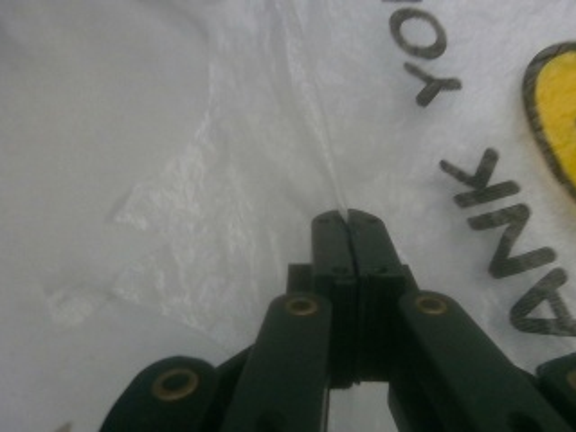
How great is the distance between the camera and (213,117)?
0.16 m

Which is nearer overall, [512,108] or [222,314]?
[222,314]

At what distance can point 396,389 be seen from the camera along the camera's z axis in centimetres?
7.4

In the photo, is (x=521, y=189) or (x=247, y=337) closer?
(x=247, y=337)

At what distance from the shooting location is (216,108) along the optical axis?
0.16m

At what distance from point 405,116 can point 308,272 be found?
0.351 ft

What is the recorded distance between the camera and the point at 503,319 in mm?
130

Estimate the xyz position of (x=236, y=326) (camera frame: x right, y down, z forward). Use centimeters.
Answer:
(-1.7, 3.7, 13.1)

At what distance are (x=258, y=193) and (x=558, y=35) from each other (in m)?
0.17

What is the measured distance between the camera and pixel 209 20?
18.1cm

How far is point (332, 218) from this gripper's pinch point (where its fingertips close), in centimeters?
0.6

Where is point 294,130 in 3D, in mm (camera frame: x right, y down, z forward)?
(3, -35, 161)

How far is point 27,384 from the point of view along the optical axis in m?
0.12

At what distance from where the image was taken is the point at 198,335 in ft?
0.43

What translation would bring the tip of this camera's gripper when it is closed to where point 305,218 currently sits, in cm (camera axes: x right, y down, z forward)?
(-0.8, -0.6, 3.3)

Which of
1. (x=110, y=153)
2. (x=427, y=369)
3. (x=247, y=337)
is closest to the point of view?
(x=427, y=369)

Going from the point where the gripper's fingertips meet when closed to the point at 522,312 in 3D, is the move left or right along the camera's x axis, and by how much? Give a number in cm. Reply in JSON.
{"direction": "right", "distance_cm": 7.0}

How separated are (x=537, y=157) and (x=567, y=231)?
0.03 m

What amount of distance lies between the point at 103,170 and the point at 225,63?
0.07 meters

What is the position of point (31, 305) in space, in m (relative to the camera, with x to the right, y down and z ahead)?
(-0.083, 0.029, 0.132)

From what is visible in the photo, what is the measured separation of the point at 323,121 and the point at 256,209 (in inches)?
1.88

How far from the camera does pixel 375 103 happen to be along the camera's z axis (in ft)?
0.55

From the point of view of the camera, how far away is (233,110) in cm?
16.3

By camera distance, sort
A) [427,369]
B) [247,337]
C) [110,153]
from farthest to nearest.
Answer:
1. [110,153]
2. [247,337]
3. [427,369]

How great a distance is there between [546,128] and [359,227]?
0.416ft

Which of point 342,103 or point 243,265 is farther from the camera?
point 342,103

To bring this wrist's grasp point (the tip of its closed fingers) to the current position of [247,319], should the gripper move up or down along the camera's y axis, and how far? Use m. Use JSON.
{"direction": "down", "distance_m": 0.028}
